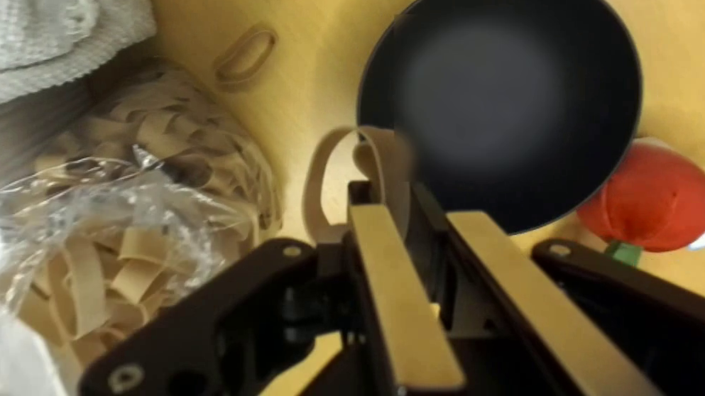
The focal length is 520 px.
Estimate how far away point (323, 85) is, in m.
0.391
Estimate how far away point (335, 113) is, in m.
0.398
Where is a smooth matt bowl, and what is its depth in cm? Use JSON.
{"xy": [493, 97], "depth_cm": 38.0}
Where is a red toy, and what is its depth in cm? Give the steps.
Position in the image: (652, 198)
Edges: (624, 241), (691, 161)
Size in the image = sqrt((691 - 624)^2 + (241 - 161)^2) = 104 px
Physical size: about 6.7 cm
Depth = focal length * physical size / size in the image = 520 * 6.7 / 104 = 33.5 cm
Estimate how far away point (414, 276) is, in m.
0.103
